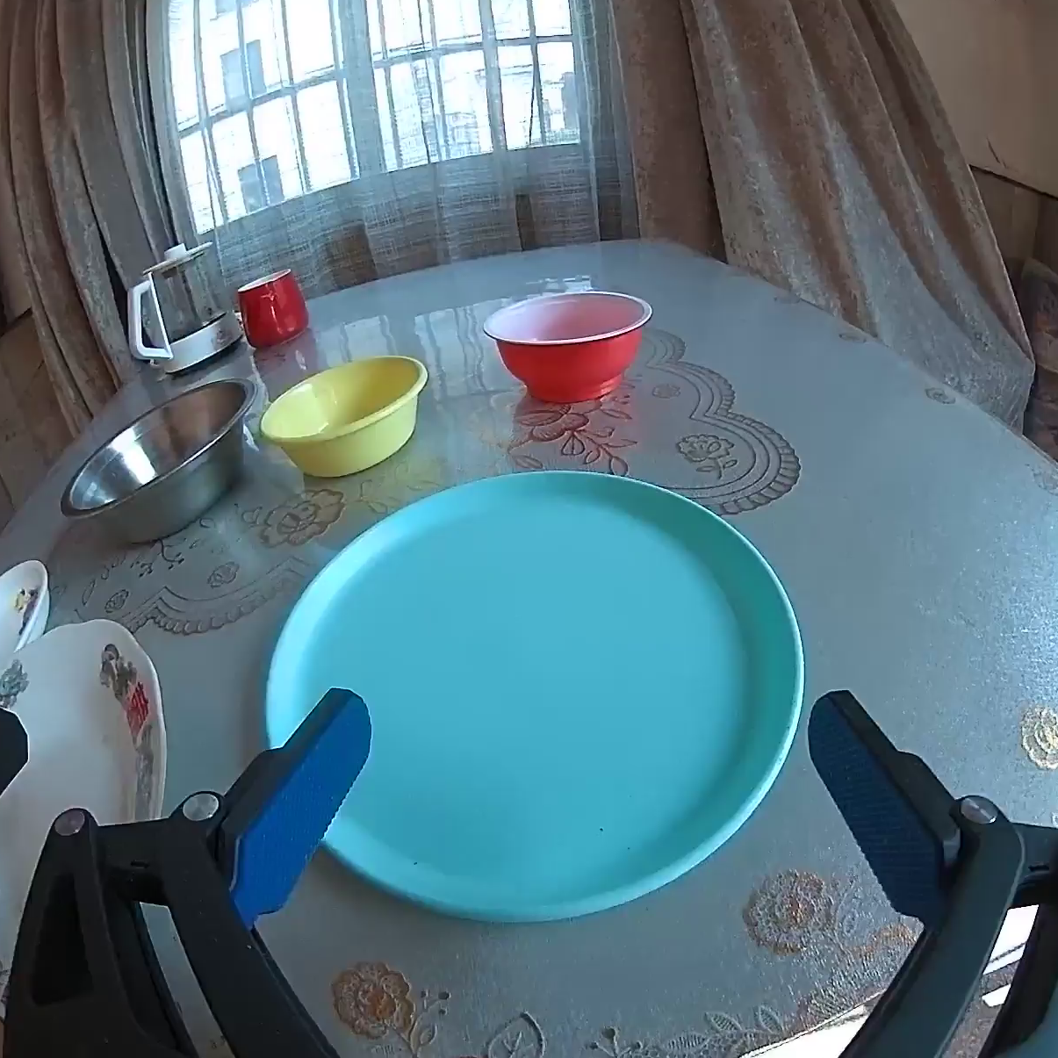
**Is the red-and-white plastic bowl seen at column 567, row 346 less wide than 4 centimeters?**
no

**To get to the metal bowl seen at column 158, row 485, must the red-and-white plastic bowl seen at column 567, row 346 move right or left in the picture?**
left

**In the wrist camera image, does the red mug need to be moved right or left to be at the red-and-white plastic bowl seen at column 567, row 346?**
right

